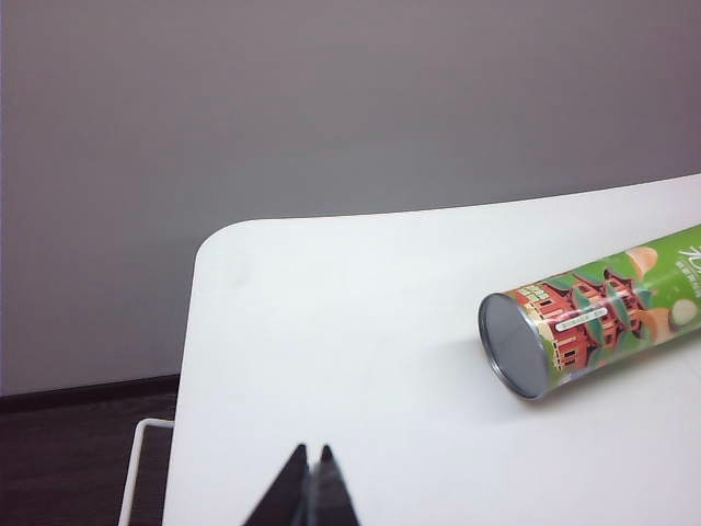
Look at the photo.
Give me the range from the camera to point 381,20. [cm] Approximately 69.3cm.
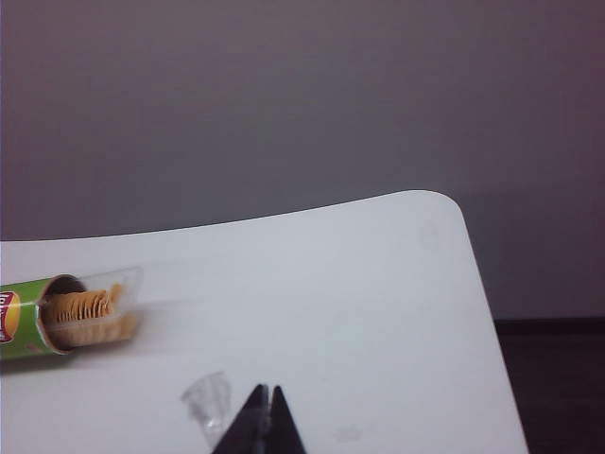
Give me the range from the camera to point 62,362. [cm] Approximately 38.5cm.
